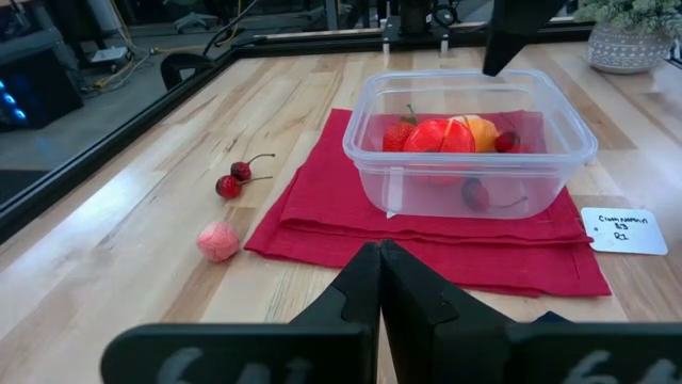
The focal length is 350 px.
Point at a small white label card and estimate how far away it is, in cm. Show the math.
Location: (624, 230)
Opposite edges: (585, 228), (661, 232)
Size in pixels = √((661 - 585)² + (232 - 228)²) = 76 px
Real size ≈ 5.5 cm
Depth = focal length · real size / size in pixels = 350 · 5.5 / 76 = 25.3 cm
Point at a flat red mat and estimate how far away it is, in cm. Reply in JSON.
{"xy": [319, 213], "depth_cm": 29.7}
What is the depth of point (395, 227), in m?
0.280
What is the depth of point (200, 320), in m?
0.233
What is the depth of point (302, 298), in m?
0.241
